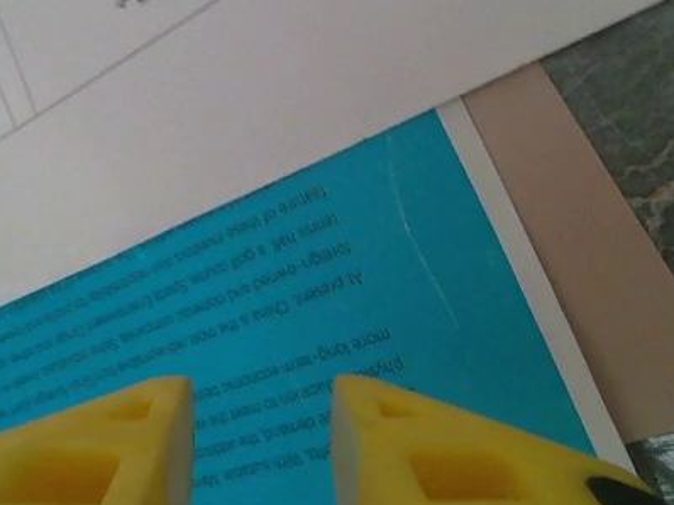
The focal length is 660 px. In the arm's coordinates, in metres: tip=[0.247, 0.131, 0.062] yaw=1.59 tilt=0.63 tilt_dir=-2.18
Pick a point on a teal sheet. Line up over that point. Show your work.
Teal sheet: pixel (390, 263)
Spot straight below the gripper: (386, 307)
Offset right in the picture ≈ 0.000 m
Offset up in the picture ≈ 0.009 m
Picture right, in the arm's axes = (cos(yaw), sin(yaw)) = (cos(1.59), sin(1.59)) = (-0.019, 1.000)
Picture up, in the arm's axes = (-sin(yaw), cos(yaw)) = (-1.000, -0.019)
Move = offset right × picture right + offset up × picture up = 0.000 × (-0.019, 1.000) + 0.009 × (-1.000, -0.019) = (-0.009, 0.000) m
Goal = tip + move = (0.247, 0.131) + (-0.009, 0.000) = (0.238, 0.131) m
Length of the move = √((-0.009)² + 0.000²) = 0.009 m
Lined up already (within 0.02 m)? 0.009 < 0.02, so yes
